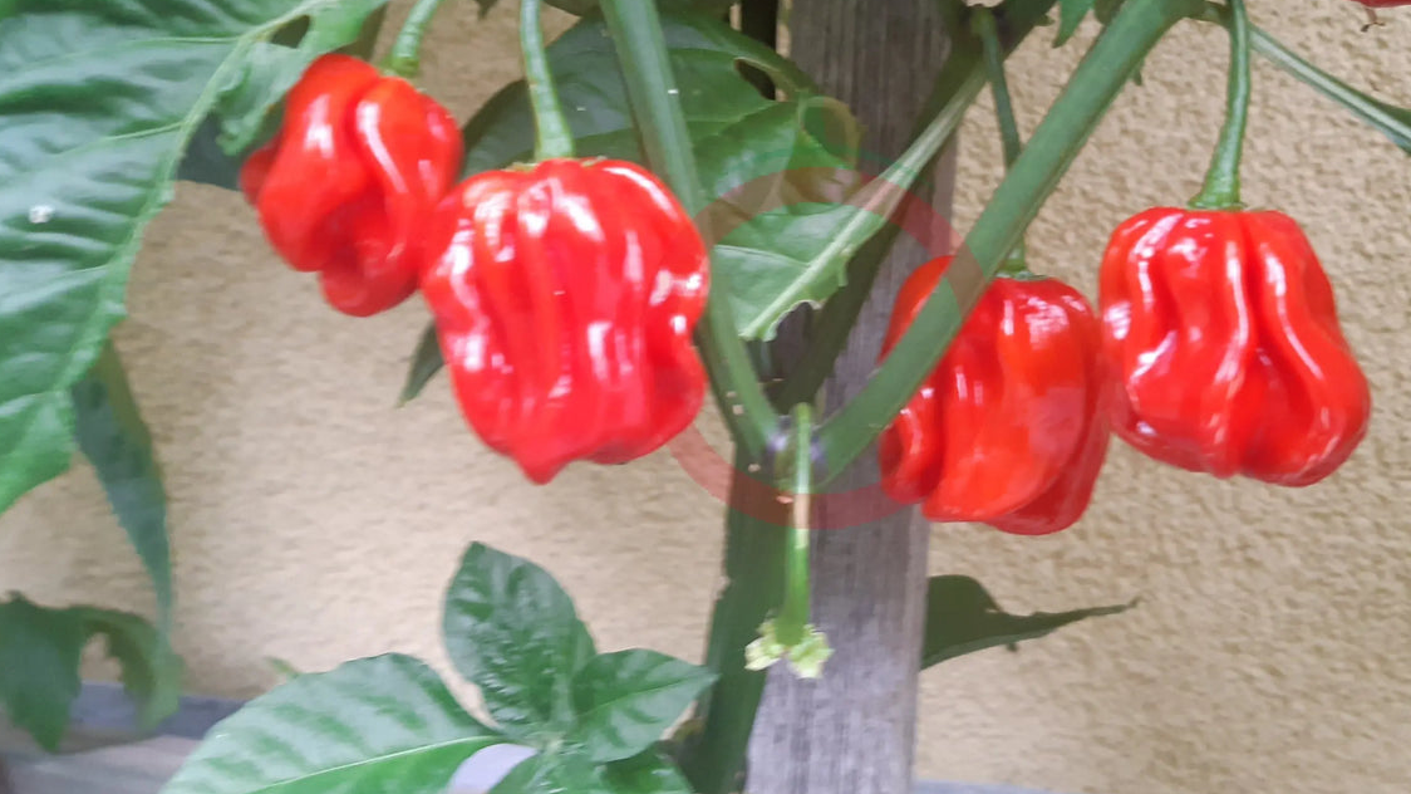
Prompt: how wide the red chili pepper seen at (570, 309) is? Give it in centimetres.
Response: approx. 4.3 cm

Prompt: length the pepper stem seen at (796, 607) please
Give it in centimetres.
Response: approx. 4.1 cm

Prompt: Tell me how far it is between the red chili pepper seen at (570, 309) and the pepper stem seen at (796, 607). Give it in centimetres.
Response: approx. 5.9 cm

